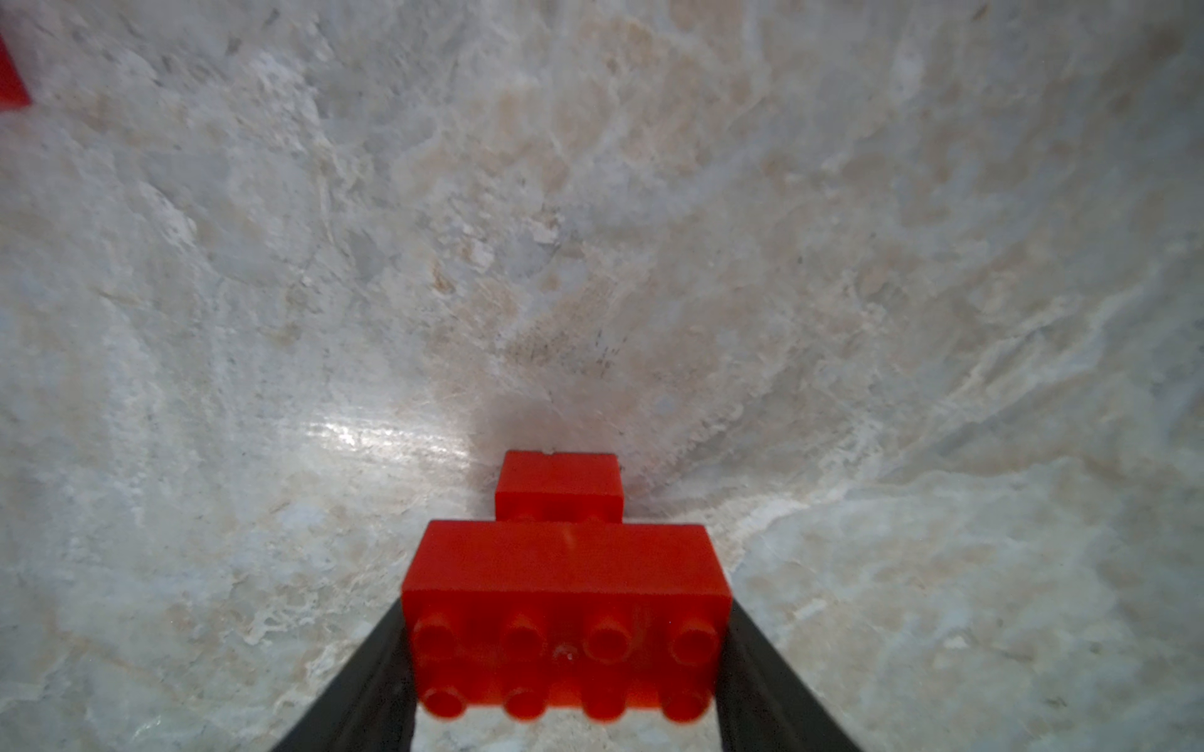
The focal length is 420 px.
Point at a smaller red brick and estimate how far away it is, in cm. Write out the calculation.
Position in the image: (557, 484)
Endpoints: (497, 485), (622, 488)
Apparent size = √((622 - 497)² + (488 - 485)²) = 125 px
Real size ≈ 3.1 cm
Distance from the camera = focal length × real size / apparent size = 420 × 3.1 / 125 = 10.4 cm
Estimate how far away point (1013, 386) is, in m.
0.116
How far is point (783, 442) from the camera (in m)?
0.120
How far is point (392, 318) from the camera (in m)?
0.108
